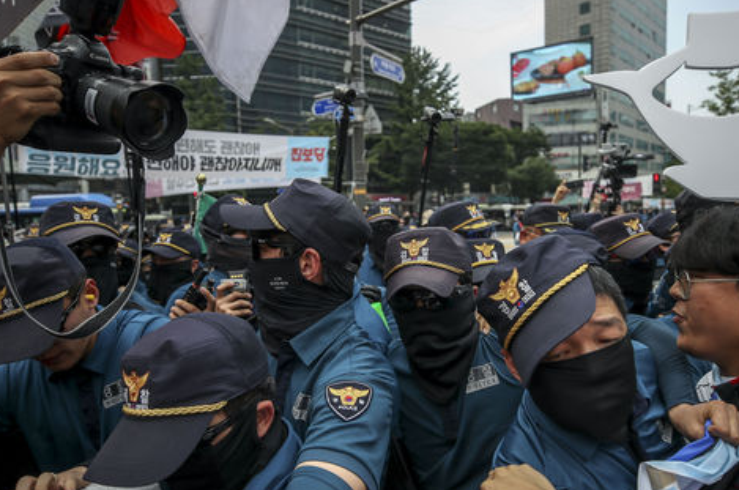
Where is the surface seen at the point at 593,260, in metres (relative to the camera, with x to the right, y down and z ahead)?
(0.80, 0.06, 1.94)

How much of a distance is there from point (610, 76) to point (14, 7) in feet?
7.89

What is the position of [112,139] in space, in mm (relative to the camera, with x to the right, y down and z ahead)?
(-713, -290, 1612)

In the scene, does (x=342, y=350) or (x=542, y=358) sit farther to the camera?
(x=342, y=350)

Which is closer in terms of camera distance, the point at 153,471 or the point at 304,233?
the point at 153,471

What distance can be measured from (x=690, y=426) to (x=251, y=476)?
1302 millimetres

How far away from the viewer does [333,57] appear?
2640 inches

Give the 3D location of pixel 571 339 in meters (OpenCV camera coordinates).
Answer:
(0.63, 0.30, 1.70)

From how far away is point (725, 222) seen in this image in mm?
1576

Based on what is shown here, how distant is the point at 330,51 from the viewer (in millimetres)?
66673

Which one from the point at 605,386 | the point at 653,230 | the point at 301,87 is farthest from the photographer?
the point at 301,87

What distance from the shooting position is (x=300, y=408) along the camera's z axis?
90.5 inches

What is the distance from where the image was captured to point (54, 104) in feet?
4.50

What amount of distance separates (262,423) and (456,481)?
1081 millimetres

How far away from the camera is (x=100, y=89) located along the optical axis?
4.67ft

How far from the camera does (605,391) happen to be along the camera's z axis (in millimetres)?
1648

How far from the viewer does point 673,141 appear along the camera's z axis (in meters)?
2.08

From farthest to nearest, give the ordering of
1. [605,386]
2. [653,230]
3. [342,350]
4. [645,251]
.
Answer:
[653,230]
[645,251]
[342,350]
[605,386]

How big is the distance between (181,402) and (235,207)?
1.53 meters

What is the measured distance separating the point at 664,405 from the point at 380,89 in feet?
195

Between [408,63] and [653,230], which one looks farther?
[408,63]

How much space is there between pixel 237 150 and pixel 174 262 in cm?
668

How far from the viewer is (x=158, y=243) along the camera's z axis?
20.4ft
